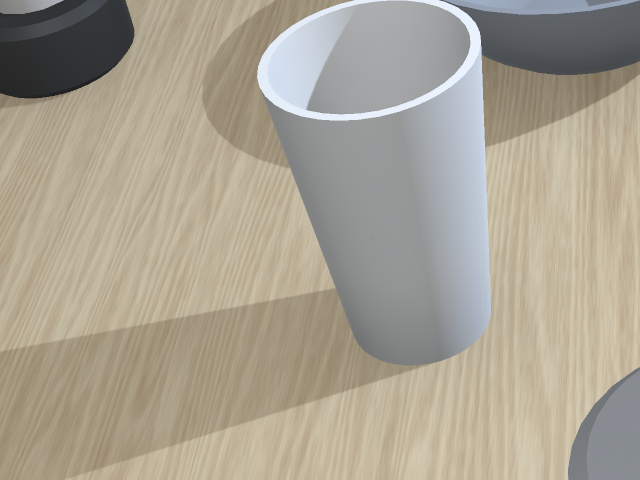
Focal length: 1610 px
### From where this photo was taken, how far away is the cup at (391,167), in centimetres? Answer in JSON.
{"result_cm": 45.2}

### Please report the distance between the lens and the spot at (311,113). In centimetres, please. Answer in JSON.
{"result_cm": 44.7}

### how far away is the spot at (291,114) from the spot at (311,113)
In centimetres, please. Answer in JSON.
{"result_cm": 0.6}

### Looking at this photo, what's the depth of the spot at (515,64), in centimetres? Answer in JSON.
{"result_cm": 60.1}

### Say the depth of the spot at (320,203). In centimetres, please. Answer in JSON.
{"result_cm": 47.2}

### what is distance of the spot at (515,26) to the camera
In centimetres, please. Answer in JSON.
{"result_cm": 57.0}

